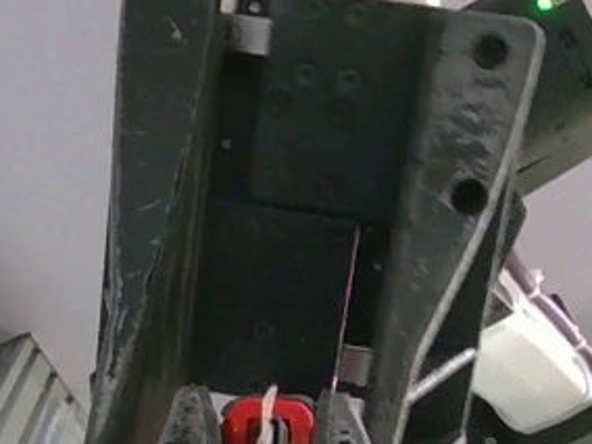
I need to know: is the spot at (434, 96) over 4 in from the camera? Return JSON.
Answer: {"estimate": true}
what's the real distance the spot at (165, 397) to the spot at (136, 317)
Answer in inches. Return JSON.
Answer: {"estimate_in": 1}
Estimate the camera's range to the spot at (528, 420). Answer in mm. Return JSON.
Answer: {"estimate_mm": 522}
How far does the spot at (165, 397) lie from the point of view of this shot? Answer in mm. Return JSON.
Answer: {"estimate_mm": 185}
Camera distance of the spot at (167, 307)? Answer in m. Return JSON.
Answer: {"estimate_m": 0.18}
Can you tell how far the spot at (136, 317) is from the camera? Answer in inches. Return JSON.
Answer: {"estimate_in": 7}
